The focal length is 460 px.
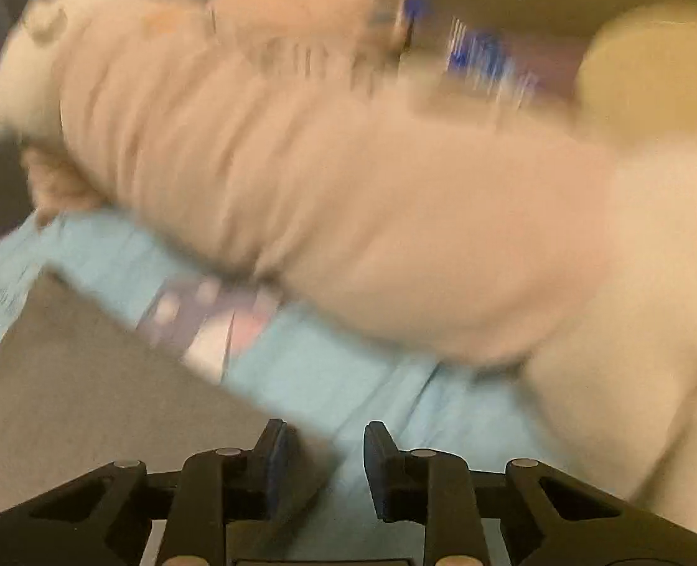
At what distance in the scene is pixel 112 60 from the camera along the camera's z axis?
0.243 meters

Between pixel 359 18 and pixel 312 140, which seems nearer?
pixel 312 140

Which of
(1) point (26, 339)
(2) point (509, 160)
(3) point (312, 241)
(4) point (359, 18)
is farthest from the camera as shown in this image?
(4) point (359, 18)

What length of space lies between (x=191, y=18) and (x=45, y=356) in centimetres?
25.3

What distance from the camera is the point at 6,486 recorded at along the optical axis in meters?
0.208

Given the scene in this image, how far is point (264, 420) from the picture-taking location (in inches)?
8.61

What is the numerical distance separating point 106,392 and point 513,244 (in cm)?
23.9

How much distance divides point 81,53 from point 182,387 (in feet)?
0.760

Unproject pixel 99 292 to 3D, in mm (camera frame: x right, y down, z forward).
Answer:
(-200, 5, 338)

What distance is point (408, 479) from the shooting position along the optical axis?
3.67 inches

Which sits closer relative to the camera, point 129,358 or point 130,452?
point 130,452

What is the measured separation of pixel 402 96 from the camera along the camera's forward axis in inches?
8.87

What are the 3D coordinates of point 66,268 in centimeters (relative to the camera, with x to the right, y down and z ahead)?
(-25.9, -1.8, 37.6)

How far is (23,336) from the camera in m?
0.300

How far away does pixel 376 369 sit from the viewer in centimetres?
25.1

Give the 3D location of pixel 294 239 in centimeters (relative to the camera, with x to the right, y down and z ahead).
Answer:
(-2.8, -2.2, 23.8)

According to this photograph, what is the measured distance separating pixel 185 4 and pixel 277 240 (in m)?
0.189

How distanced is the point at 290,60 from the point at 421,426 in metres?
0.212

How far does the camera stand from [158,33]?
0.243m

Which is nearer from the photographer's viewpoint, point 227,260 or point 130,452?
point 130,452

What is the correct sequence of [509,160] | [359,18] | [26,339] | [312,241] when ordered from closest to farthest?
[509,160], [312,241], [26,339], [359,18]

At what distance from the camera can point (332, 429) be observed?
227 millimetres

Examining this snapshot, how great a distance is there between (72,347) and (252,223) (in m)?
0.164
